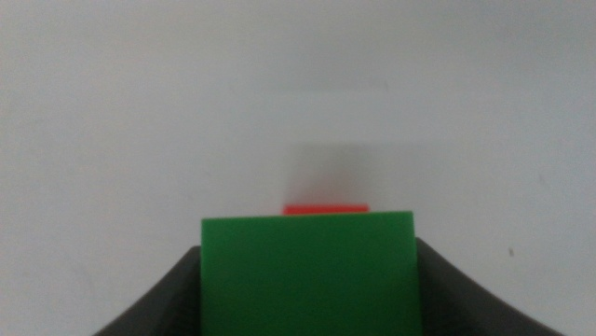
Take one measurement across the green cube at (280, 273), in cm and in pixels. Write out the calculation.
Actual size ≈ 5.3 cm
Edge pixels: (201, 273), (416, 273)
Size in pixels = 416 - 201 = 215 px
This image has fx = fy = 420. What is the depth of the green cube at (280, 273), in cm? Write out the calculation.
Distance from the camera = focal length * actual size / size in pixels = 420 * 5.3 / 215 = 10.4 cm
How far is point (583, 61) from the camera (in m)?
0.325
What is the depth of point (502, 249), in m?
0.296
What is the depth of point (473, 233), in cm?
29.7
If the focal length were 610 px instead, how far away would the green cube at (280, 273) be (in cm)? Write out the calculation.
Distance from the camera = focal length * actual size / size in pixels = 610 * 5.3 / 215 = 15.0 cm
